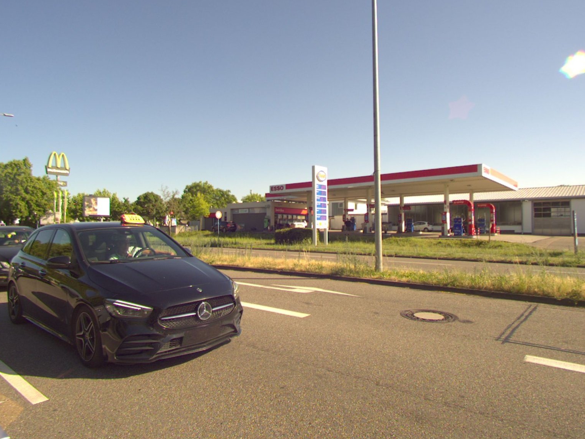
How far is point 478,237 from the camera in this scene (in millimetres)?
35071

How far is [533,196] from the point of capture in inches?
1973

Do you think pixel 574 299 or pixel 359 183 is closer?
pixel 574 299

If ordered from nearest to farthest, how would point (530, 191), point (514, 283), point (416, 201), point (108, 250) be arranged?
1. point (108, 250)
2. point (514, 283)
3. point (530, 191)
4. point (416, 201)

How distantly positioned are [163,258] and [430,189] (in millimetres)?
42024

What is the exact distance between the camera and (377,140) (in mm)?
9930

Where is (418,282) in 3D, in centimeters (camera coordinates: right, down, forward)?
(286, 140, 883)

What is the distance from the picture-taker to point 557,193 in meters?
50.2

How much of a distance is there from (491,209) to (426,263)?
2867 cm

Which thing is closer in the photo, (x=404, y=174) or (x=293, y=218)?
(x=404, y=174)

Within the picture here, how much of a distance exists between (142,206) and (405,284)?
227ft

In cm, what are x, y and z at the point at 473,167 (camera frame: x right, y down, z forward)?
(1473, -416, 3189)

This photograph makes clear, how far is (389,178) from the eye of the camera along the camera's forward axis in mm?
36388

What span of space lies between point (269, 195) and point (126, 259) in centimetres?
4947

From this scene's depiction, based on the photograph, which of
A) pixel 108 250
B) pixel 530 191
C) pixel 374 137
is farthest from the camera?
pixel 530 191

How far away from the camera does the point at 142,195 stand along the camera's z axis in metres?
71.8

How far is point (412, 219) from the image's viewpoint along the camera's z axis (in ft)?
156

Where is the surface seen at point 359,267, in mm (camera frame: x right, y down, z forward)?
(1754, 1241, 10255)

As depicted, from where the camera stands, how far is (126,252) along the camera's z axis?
580 cm

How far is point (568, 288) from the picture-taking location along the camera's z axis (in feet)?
24.0

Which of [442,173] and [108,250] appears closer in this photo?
[108,250]

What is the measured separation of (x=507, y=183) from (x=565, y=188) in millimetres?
21023

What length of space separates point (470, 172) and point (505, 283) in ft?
87.7
